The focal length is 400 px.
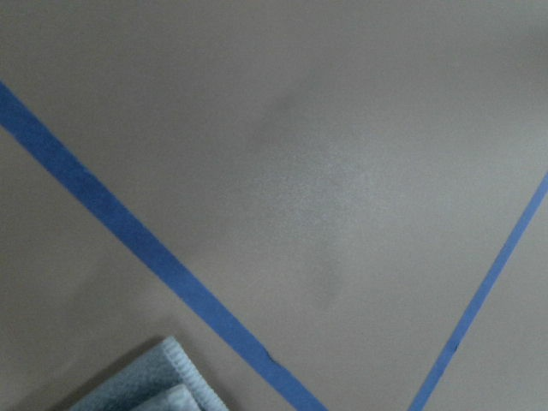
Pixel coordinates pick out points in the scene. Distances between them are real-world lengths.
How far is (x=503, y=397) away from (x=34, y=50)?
1.061ft

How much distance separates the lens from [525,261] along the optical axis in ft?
0.903

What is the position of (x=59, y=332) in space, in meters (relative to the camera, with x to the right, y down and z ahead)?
(-0.077, 0.045, 0.143)

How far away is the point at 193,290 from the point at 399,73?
16.1 centimetres

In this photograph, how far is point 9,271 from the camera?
0.448 feet

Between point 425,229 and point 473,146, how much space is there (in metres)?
0.066

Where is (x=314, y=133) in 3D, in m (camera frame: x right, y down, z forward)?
(0.020, -0.036, 0.195)

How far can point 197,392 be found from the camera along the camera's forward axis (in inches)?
6.28

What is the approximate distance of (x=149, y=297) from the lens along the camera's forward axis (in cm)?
15.8

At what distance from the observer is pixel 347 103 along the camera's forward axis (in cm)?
20.4

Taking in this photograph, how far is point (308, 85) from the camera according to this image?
194 mm

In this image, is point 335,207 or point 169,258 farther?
point 335,207

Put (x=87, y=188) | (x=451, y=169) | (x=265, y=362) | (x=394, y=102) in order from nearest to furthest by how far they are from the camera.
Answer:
(x=87, y=188)
(x=265, y=362)
(x=394, y=102)
(x=451, y=169)

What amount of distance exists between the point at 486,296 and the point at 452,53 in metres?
0.154

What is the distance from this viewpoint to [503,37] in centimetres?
26.4

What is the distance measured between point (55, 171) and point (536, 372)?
32.6cm

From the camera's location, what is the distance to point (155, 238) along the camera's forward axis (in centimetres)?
15.9

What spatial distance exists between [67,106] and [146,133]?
0.029m

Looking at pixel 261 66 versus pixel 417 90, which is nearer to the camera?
pixel 261 66

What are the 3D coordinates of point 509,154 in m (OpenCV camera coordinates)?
(0.159, -0.035, 0.267)

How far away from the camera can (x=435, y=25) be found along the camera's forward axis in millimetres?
235

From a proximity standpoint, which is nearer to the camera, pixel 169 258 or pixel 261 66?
pixel 169 258

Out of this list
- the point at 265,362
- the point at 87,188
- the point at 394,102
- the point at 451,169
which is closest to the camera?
the point at 87,188
